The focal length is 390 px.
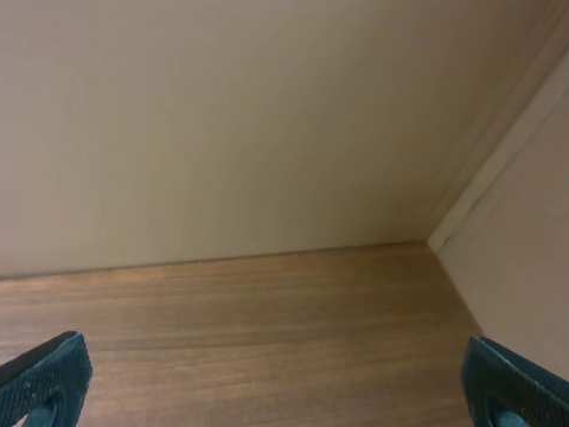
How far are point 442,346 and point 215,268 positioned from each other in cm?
32.9

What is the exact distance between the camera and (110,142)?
0.364m

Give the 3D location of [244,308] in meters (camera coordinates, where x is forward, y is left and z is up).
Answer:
(0.507, 0.053, -0.126)

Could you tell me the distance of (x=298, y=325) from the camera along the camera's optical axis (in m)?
0.505

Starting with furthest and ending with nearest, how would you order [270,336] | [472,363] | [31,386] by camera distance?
1. [270,336]
2. [472,363]
3. [31,386]

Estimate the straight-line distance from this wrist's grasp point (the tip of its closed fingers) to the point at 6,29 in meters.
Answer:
0.311

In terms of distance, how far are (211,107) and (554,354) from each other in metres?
0.484

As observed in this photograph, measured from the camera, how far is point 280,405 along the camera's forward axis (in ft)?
1.421

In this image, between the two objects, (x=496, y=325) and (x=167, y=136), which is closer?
(x=167, y=136)

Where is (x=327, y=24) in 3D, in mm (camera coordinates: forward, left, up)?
(321, -36, 159)

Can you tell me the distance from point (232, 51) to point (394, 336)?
40.9 cm

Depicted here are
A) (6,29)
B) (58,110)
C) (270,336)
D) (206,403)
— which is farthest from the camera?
(270,336)

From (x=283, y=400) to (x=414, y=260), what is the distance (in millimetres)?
310

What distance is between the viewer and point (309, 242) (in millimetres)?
579

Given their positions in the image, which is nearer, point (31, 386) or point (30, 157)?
point (31, 386)

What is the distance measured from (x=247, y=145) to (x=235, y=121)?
34mm

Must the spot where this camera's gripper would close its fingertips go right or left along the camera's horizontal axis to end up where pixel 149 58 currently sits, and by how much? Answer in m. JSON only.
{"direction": "left", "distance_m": 0.107}

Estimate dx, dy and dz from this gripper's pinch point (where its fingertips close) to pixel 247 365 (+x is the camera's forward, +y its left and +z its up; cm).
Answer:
(36.2, 4.2, -14.7)

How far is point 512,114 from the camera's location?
46.2 centimetres

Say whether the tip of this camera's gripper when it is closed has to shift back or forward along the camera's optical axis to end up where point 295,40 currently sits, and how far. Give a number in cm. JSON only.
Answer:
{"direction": "forward", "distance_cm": 23.2}

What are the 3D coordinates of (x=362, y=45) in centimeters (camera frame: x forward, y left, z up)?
(34.5, -7.0, 15.1)

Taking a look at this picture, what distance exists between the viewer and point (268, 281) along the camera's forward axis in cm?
54.3

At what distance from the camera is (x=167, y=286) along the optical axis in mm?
507

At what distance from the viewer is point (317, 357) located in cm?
48.0

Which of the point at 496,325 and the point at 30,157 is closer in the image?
the point at 30,157

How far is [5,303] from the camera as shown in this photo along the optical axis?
451 millimetres

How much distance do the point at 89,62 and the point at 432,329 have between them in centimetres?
51.7
